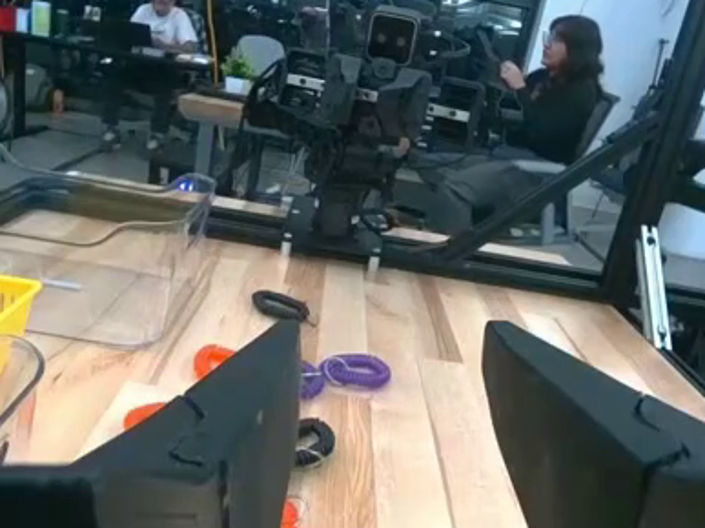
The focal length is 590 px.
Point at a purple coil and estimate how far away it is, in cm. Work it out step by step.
Position in the image: (357, 370)
Opposite edges: (321, 365), (390, 374)
Size in pixels = sqrt((390 - 321)^2 + (374 - 365)^2) = 70 px
Real size ≈ 5.7 cm
Depth = focal length * real size / size in pixels = 590 * 5.7 / 70 = 48.0 cm
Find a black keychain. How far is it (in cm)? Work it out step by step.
Position in the image: (279, 306)
Opposite edges: (251, 299), (308, 313)
Size in pixels = sqrt((308 - 251)^2 + (313 - 299)^2) = 59 px
Real size ≈ 5.8 cm
Depth = focal length * real size / size in pixels = 590 * 5.8 / 59 = 58.0 cm
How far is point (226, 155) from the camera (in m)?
2.144
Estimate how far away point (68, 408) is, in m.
0.388
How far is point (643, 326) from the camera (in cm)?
69.2
